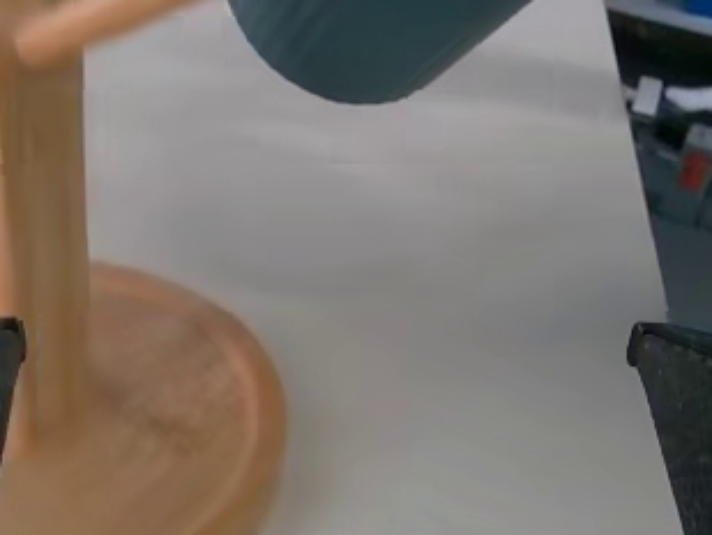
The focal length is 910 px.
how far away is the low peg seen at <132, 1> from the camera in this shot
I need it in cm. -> Roughly 13.3 cm.
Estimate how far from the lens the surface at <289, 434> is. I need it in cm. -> Around 24.8 cm.
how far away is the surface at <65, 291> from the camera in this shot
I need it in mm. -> It's 197 mm away.
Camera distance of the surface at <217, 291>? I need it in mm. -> 294 mm.
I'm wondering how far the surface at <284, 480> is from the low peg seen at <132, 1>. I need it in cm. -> The distance is about 13.9 cm.
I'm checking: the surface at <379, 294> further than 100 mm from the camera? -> yes
